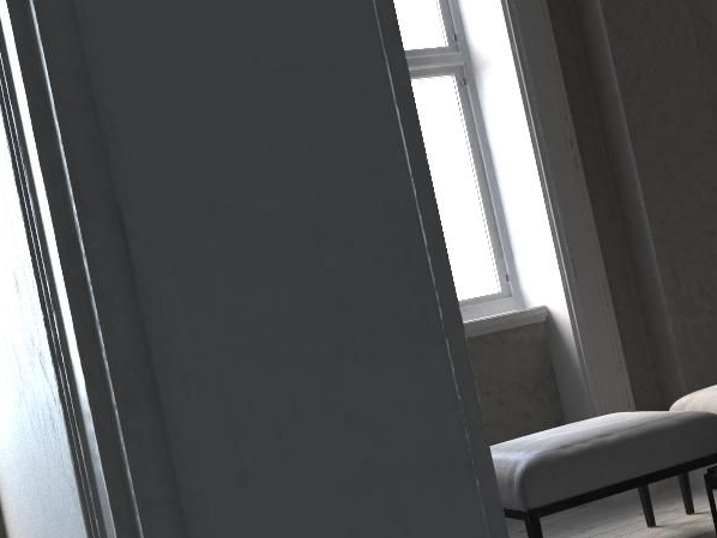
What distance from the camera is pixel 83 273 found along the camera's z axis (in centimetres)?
59

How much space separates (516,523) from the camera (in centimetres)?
453

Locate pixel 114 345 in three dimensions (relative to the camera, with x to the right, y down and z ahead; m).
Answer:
(-0.13, 0.04, 0.57)

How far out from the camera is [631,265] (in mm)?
4681

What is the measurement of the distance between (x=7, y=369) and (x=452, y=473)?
1.27 metres

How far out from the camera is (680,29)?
4.73 meters

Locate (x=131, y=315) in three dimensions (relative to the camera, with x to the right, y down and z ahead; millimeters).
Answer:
(-122, 25, 575)

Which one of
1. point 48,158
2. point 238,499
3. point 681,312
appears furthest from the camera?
point 681,312

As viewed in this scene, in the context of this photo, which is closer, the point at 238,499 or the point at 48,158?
the point at 238,499

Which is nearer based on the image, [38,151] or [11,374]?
[38,151]

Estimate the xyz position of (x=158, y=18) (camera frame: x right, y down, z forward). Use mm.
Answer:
(-108, -136, 587)

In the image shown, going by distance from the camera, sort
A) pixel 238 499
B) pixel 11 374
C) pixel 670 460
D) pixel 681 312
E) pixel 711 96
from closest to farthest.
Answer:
pixel 238 499 < pixel 11 374 < pixel 670 460 < pixel 681 312 < pixel 711 96

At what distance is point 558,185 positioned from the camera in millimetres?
4589

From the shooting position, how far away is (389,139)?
625 millimetres

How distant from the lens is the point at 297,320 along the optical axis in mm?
590

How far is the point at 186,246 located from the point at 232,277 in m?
0.03

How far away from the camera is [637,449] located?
130 inches

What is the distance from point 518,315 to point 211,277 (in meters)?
4.15

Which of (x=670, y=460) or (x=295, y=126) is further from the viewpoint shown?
(x=670, y=460)

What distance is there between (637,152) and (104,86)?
13.8 feet

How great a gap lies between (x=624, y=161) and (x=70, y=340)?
420 cm

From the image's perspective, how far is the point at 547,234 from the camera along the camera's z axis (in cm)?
460

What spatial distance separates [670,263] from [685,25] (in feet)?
3.57
